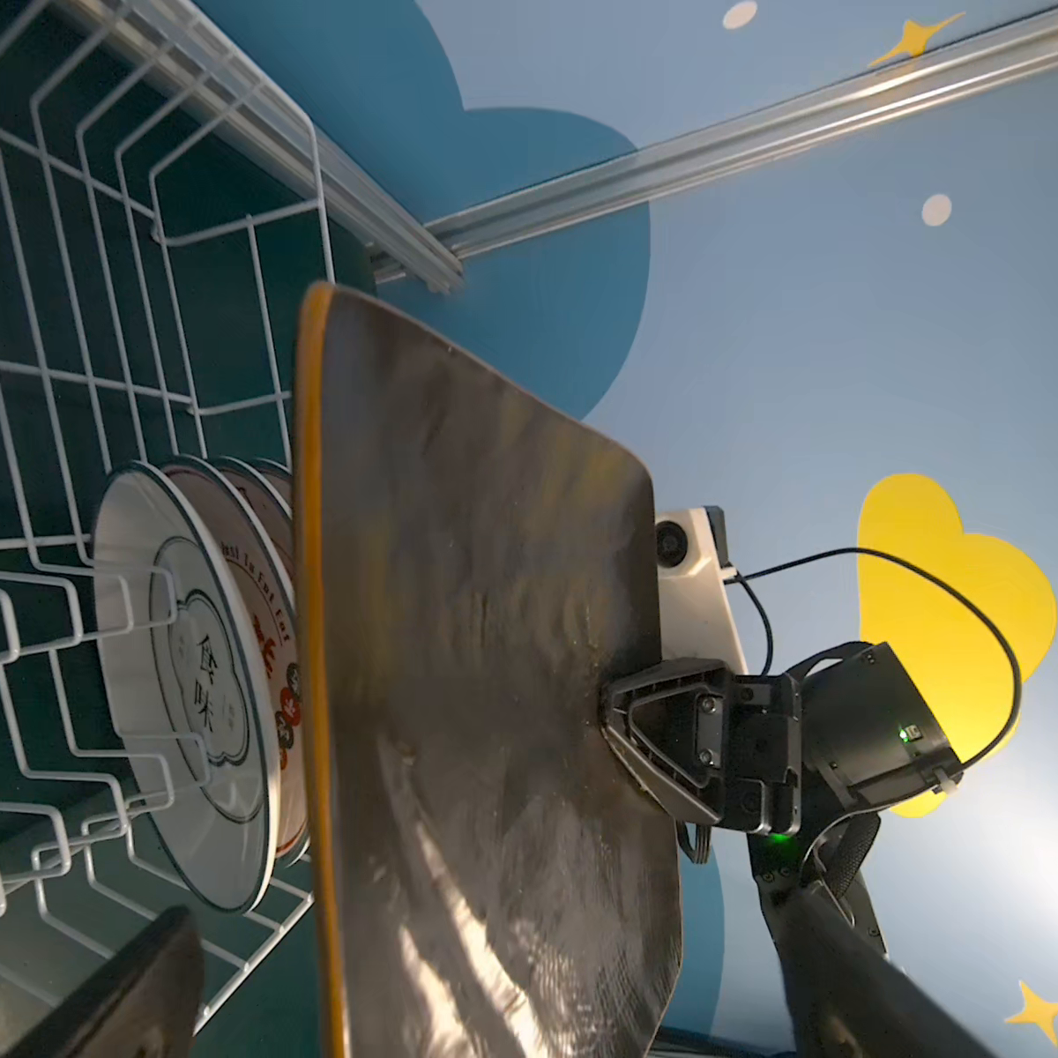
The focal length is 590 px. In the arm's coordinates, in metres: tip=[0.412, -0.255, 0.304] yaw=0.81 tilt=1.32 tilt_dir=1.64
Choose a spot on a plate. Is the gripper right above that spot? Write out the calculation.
Plate: at (185, 670)
Going straight down, the gripper lands: left of the picture
Gap right in the picture: about 0.129 m
Gap up in the picture: about 0.080 m
Picture right, in the arm's axes = (cos(yaw), sin(yaw)) = (cos(0.81), sin(0.81)) = (0.689, 0.724)
Picture up, in the arm's axes = (-sin(yaw), cos(yaw)) = (-0.724, 0.689)
Move = gap right * picture right + gap up * picture up = 0.129 * (0.689, 0.724) + 0.080 * (-0.724, 0.689) = (0.031, 0.149) m
New position = tip + move = (0.412, -0.255) + (0.031, 0.149) = (0.443, -0.106) m
Length of the move = sqrt(0.031^2 + 0.149^2) = 0.152 m
Lined up (within 0.02 m)? 0.152 >= 0.02, so no
